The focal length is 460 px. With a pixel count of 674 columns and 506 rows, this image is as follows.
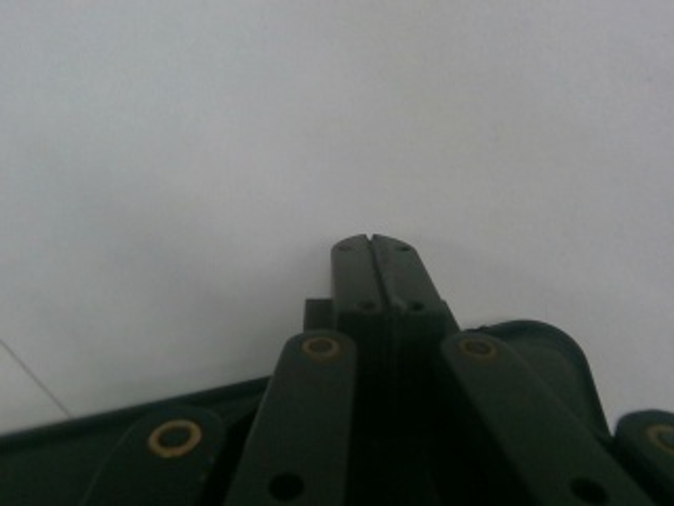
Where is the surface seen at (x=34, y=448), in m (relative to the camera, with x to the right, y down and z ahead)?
(-0.062, 0.040, 0.093)

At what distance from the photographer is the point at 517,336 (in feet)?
0.328

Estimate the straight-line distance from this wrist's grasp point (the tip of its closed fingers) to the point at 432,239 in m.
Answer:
0.020

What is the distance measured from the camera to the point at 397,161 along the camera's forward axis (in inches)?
4.61

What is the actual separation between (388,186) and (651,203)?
0.064 meters

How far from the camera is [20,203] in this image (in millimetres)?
120

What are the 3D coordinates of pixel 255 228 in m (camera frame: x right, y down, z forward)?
(-0.021, -0.006, 0.116)

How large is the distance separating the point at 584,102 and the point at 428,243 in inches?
2.15

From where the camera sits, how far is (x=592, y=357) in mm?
107

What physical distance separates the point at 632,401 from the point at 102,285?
13.0 cm

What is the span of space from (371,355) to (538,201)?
2.56 inches

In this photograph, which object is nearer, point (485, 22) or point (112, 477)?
point (112, 477)

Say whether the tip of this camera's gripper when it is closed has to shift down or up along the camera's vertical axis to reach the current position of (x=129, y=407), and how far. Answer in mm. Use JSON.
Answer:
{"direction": "down", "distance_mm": 31}

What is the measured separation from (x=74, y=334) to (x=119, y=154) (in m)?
0.048

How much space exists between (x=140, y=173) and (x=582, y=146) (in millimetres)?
114

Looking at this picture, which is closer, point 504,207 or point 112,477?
point 112,477

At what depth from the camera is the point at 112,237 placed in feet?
0.386

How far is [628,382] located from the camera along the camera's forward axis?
0.106m

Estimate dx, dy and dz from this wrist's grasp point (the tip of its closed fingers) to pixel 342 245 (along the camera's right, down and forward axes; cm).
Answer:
(-0.5, -0.8, 0.0)

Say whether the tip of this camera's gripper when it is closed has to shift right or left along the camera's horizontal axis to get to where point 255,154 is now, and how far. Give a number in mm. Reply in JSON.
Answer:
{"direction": "left", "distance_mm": 28}

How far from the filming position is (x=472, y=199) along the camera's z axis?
4.51 inches

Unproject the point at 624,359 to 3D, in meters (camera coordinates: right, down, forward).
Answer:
(0.066, 0.025, 0.107)

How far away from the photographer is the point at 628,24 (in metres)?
0.120

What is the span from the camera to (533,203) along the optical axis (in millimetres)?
114

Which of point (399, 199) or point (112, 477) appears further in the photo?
point (399, 199)
